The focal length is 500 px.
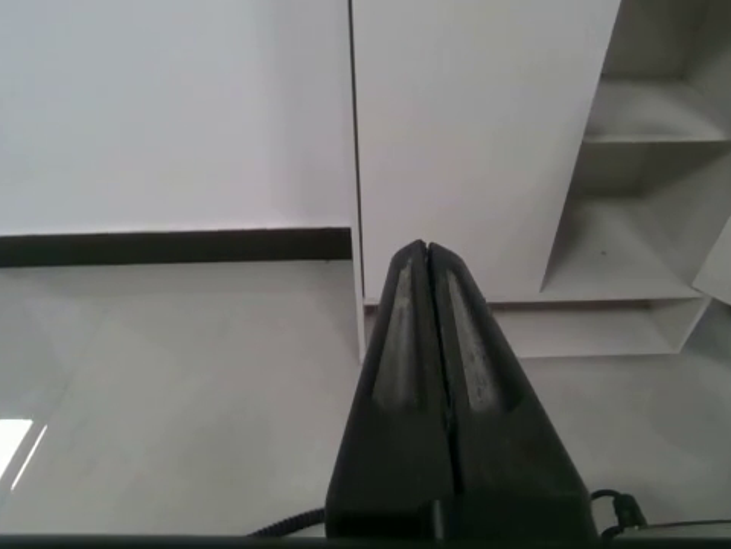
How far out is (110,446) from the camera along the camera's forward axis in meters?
0.690

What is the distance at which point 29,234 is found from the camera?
94.2cm

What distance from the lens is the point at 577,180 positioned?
0.878 m

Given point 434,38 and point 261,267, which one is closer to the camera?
point 434,38

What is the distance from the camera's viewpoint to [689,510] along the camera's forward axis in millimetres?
608

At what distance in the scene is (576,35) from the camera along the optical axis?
49.1 centimetres

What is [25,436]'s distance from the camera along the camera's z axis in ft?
2.314

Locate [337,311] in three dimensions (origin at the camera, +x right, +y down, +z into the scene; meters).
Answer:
(-0.048, 0.064, 0.851)

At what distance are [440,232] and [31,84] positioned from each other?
0.659 m

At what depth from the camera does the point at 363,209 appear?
61.4cm

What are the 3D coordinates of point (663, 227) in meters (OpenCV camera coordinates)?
(0.480, -0.075, 0.785)

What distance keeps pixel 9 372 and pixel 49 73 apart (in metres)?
0.455

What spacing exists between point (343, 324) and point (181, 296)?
288 millimetres

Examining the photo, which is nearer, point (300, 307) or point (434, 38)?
point (434, 38)

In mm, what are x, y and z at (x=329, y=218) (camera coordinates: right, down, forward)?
(-66, -101, 928)

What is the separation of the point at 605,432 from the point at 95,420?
2.367 ft

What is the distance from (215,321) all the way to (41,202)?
38.8 cm

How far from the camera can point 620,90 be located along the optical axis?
0.711 metres

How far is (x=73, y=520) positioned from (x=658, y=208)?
95.4 cm

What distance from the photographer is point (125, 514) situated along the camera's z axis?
62.5 cm

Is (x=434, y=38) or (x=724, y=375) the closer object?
(x=434, y=38)
